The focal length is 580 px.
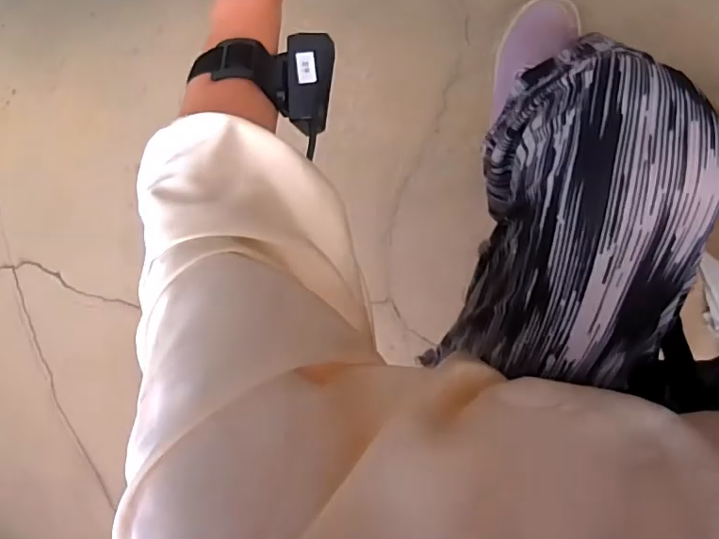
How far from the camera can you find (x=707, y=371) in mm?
413

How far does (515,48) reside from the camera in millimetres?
606

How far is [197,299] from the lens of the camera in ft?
0.89

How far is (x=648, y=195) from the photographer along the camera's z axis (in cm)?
23.2

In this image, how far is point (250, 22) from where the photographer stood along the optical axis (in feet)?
1.32

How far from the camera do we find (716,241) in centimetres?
65.2

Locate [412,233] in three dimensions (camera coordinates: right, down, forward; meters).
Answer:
(0.074, -0.050, 0.798)

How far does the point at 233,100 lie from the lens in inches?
14.51

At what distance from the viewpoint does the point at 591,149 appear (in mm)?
246

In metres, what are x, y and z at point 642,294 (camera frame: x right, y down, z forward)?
(0.143, 0.016, 0.271)

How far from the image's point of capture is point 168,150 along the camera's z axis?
0.34m
